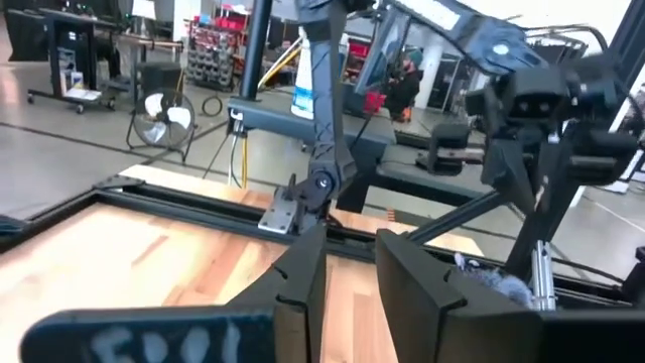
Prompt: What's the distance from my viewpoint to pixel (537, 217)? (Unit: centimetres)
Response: 50 centimetres.

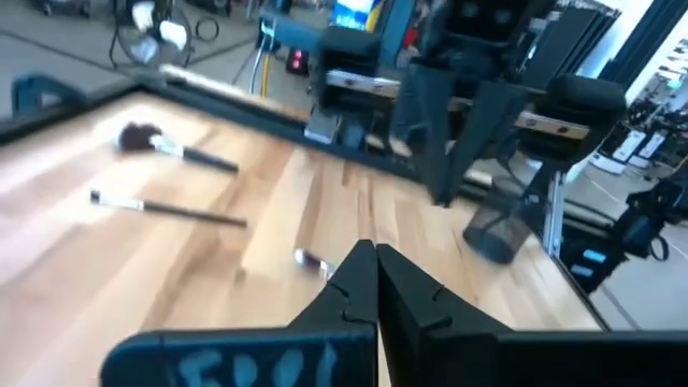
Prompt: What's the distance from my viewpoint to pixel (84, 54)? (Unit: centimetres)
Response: 267 centimetres.

